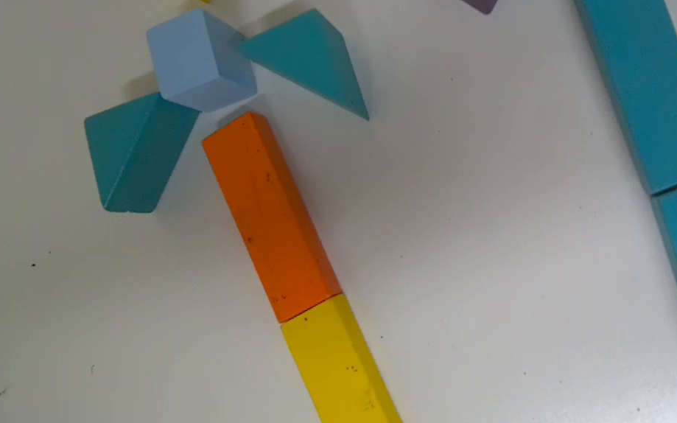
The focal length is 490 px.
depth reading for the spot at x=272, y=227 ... 24 centimetres
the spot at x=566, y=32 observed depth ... 20 centimetres
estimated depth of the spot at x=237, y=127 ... 25 centimetres
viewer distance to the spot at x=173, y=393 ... 28 centimetres
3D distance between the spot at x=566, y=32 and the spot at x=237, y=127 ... 15 centimetres
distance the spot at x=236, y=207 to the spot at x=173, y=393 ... 10 centimetres
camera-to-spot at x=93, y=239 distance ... 30 centimetres
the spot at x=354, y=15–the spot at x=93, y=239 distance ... 18 centimetres
